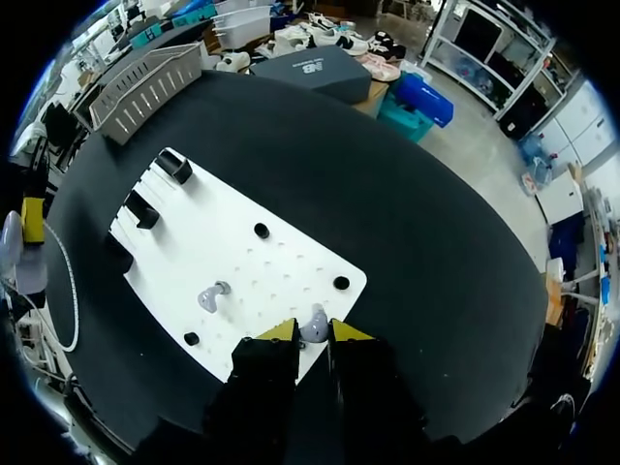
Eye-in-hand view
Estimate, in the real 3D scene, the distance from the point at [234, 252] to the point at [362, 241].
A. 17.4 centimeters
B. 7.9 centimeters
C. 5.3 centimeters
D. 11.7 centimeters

D

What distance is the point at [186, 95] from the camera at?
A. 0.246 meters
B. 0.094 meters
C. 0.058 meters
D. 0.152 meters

A

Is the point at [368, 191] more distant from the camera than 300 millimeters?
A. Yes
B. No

B

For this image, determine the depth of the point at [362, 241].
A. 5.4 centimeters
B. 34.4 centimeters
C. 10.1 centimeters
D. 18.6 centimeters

D

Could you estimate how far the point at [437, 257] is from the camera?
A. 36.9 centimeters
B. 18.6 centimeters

B

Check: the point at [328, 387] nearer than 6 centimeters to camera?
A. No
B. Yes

A

